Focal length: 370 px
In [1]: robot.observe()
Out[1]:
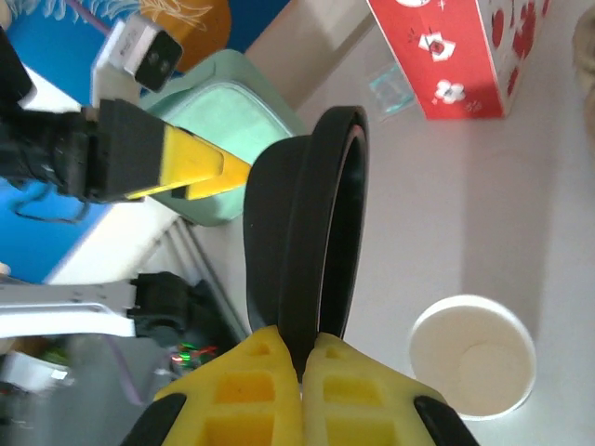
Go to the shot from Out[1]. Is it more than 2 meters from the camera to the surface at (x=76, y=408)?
no

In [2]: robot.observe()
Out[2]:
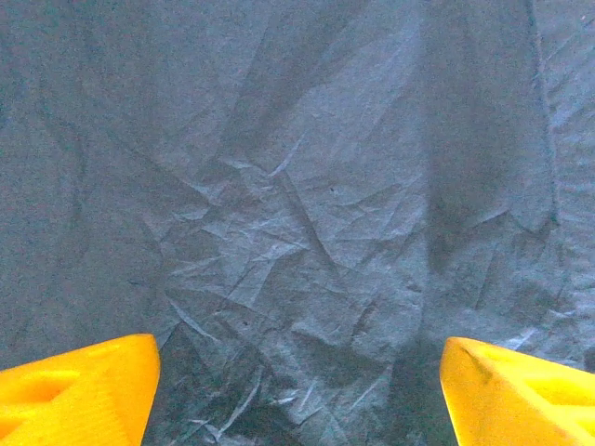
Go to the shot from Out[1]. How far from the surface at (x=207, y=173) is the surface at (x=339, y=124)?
Somewhere around 0.148 meters.

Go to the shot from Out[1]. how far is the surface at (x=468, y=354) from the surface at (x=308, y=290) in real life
Roughly 0.352 meters in a straight line.

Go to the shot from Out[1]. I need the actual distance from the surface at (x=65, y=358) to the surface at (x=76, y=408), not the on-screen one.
~0.150 meters

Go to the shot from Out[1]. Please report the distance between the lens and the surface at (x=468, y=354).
0.361 meters, roughly.

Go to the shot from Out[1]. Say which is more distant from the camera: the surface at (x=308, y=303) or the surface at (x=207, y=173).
I'd go with the surface at (x=207, y=173).

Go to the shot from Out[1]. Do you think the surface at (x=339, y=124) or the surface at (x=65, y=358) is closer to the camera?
That's the surface at (x=339, y=124).

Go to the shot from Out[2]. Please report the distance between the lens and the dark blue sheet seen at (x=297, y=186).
0.102 meters or so.

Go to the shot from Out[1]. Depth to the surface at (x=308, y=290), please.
0.074 meters, roughly.

